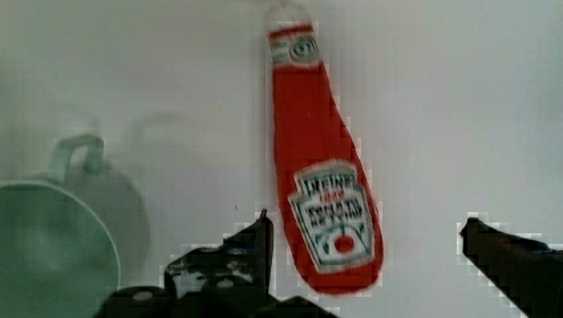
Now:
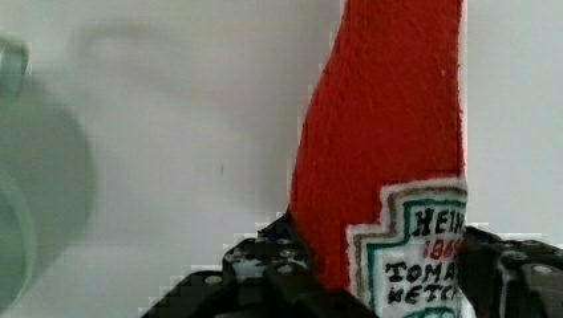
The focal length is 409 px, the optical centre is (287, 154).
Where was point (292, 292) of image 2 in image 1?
on the gripper
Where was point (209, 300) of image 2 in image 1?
on the gripper
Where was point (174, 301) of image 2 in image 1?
on the gripper
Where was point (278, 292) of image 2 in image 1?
on the gripper
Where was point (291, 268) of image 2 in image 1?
on the gripper
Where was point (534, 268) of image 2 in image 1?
on the gripper
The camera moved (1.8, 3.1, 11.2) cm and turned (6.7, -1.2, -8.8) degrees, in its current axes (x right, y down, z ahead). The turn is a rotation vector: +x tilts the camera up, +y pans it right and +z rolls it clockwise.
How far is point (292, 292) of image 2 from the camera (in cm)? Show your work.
Match in image 1: it moves with the camera, so can't triangulate
Estimated depth ≈ 9.7 cm
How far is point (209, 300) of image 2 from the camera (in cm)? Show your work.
Match in image 1: it moves with the camera, so can't triangulate
Estimated depth ≈ 9.6 cm
